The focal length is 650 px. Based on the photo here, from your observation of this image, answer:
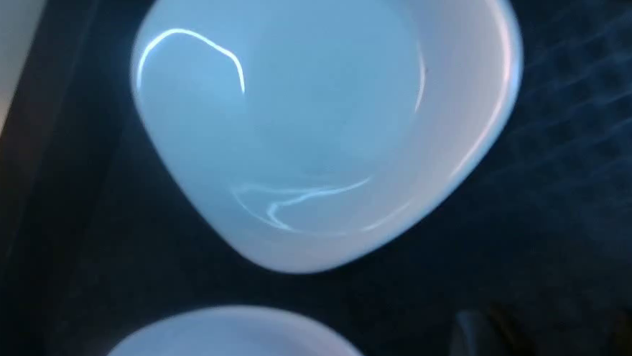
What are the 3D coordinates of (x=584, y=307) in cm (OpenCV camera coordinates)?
(8.8, 4.2, 21.5)

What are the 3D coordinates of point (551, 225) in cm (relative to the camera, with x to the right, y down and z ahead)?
(8.0, 1.6, 22.2)

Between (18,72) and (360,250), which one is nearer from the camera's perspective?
(360,250)

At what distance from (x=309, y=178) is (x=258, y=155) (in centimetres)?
2.4

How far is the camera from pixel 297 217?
24.1 centimetres

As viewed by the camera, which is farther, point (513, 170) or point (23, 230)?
point (23, 230)

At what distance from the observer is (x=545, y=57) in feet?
0.75

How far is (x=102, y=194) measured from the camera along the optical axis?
0.30 metres

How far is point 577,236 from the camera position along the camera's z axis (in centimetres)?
21.9

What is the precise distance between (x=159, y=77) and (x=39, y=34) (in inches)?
2.34

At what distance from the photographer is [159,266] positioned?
0.919ft

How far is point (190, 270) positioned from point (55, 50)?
10.8cm

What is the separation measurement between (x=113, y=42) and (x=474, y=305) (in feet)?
0.60

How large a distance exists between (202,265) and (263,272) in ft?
0.09

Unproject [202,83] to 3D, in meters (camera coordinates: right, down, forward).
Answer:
(-0.046, -0.039, 0.267)

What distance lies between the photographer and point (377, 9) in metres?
0.24

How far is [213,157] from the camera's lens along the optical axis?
26.0 cm

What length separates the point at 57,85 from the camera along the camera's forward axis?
0.27 metres

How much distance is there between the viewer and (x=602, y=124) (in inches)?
8.67

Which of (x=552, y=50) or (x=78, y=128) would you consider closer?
(x=552, y=50)
